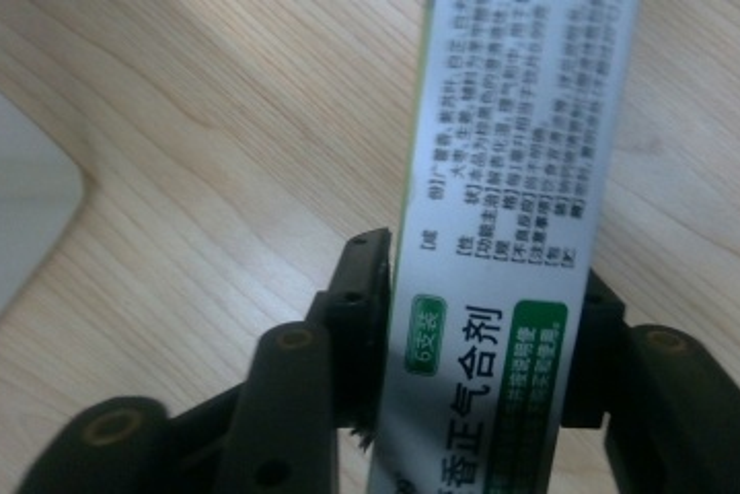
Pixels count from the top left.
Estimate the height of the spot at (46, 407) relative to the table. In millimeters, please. 0
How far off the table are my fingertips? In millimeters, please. 44
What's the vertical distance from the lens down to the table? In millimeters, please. 154
